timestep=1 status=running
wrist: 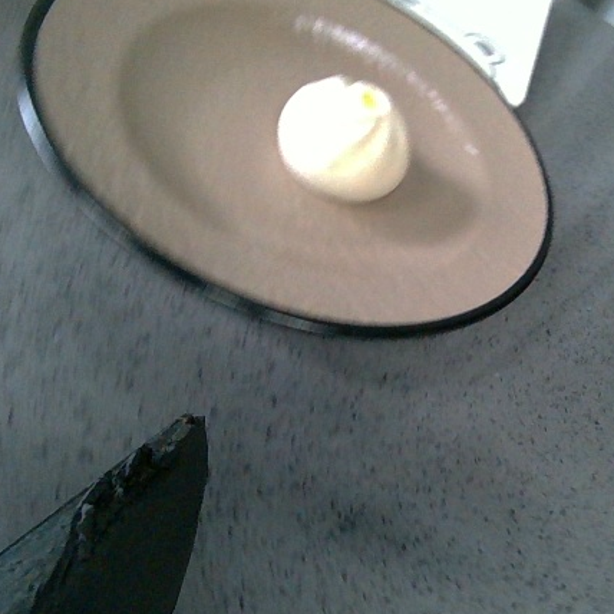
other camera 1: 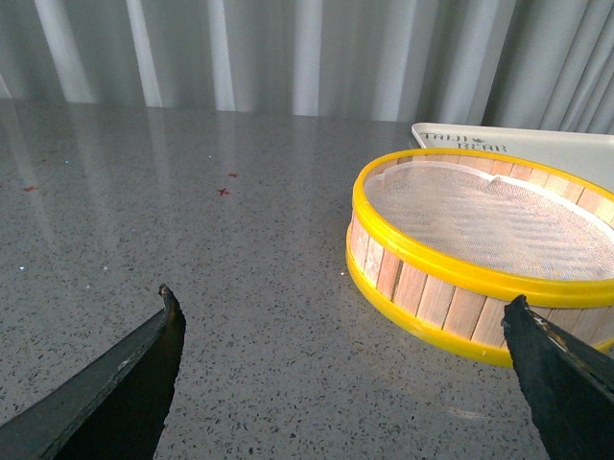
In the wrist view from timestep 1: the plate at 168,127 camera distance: 23.2 centimetres
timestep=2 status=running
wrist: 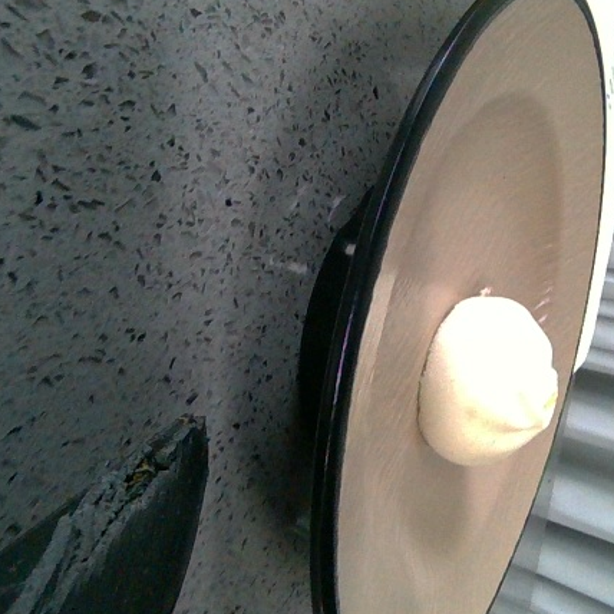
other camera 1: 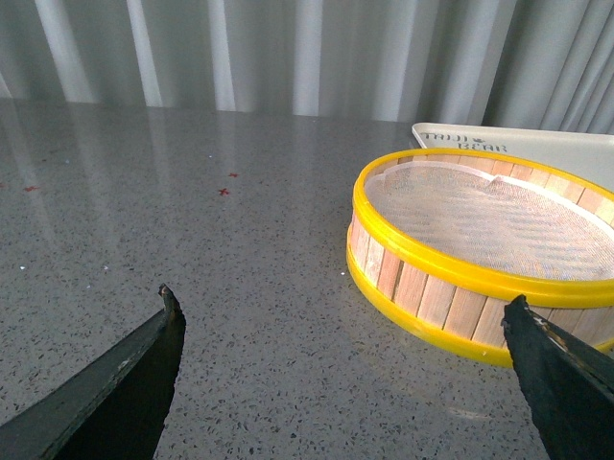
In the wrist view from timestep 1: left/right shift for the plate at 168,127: 9.6 centimetres to the left
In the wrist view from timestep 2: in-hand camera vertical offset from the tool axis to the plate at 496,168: 1.1 centimetres up
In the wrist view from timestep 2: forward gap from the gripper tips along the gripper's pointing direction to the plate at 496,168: 12.1 centimetres
